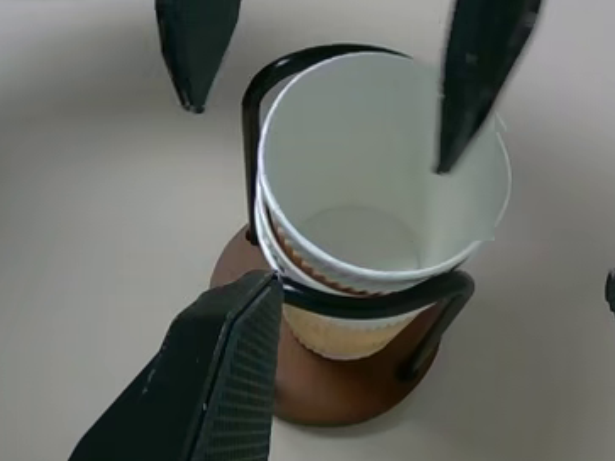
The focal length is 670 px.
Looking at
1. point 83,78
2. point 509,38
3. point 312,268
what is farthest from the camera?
point 83,78

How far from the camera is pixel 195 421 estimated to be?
0.067 meters

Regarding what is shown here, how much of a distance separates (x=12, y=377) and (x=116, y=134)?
0.121 metres

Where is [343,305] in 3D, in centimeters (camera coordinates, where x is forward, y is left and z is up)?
(18.4, -1.0, -2.1)

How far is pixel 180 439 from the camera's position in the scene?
2.56 inches

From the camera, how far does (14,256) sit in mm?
306

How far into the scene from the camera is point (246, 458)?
0.255 feet

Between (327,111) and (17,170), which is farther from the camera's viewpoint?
(17,170)

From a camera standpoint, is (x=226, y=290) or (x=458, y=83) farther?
(x=458, y=83)

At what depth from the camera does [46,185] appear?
321 mm

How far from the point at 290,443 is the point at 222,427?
0.702ft

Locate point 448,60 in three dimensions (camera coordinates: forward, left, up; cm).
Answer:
(14.7, -3.2, 3.8)

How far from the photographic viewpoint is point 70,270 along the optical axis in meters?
0.304

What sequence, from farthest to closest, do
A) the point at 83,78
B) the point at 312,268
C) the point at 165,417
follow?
the point at 83,78 > the point at 312,268 > the point at 165,417

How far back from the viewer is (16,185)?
321mm

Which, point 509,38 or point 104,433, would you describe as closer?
point 104,433

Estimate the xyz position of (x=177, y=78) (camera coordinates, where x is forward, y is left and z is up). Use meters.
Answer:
(0.185, 0.035, 0.041)

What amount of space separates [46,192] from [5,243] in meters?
0.029

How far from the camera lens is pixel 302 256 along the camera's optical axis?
0.176 meters

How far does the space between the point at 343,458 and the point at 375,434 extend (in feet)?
0.053

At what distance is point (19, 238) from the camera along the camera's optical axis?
12.19 inches

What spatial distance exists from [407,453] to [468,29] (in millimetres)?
189
